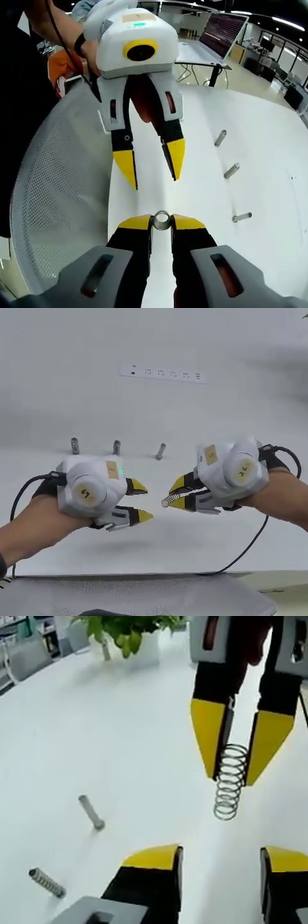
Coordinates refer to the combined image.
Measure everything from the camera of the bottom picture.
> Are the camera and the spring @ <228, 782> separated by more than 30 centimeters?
No.
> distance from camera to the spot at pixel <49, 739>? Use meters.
0.517 meters.
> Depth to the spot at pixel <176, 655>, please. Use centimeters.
83.1 centimeters.
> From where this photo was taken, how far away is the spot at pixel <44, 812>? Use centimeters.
35.2 centimeters.
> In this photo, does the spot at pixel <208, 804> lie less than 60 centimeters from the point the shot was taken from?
Yes.
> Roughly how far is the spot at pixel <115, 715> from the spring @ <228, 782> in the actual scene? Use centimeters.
44.1 centimeters.
